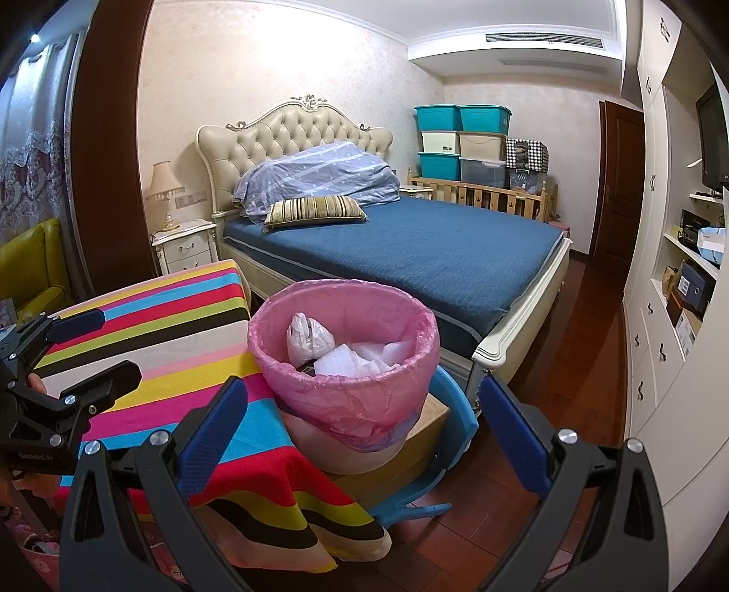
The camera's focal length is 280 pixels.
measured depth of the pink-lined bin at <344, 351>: 0.349 m
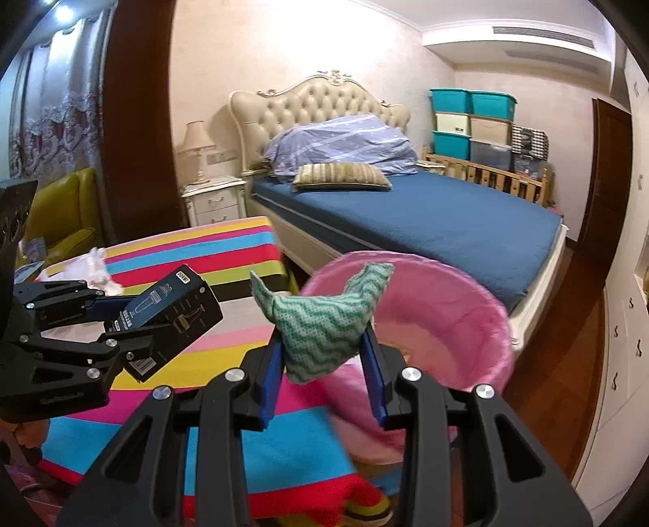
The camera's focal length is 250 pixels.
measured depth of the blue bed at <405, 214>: 0.983 m
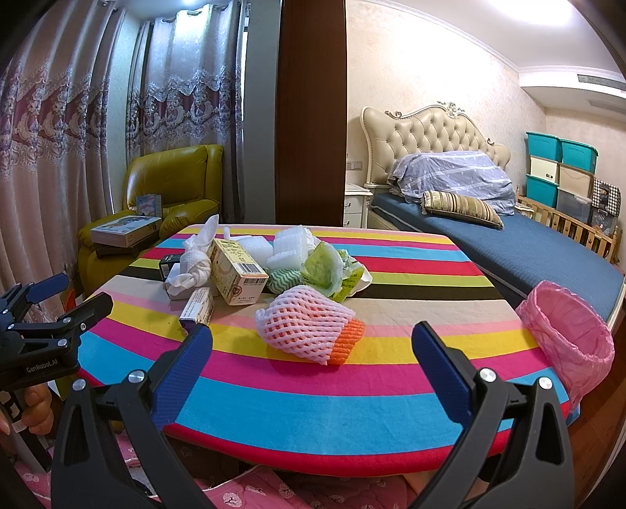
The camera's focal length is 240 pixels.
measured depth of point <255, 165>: 1.639 m
